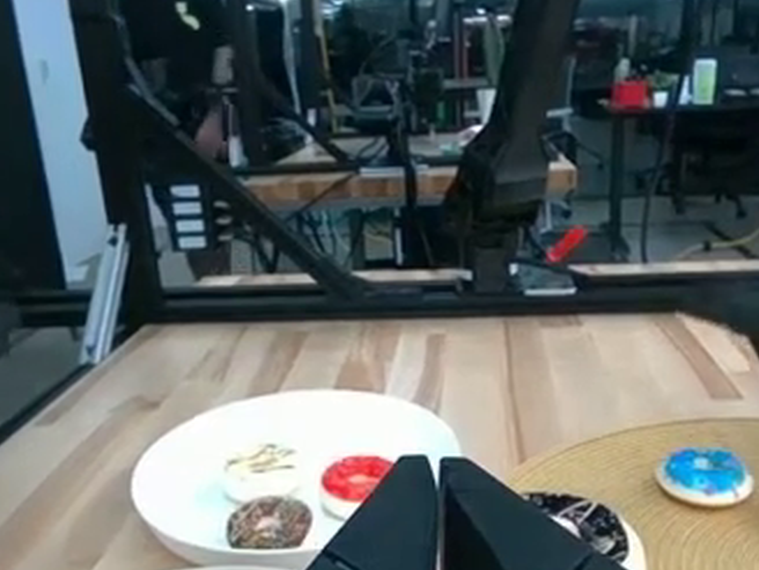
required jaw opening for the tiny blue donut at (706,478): 4.9 centimeters
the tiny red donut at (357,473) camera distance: 43.5 centimeters
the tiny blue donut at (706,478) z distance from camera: 41.5 centimeters
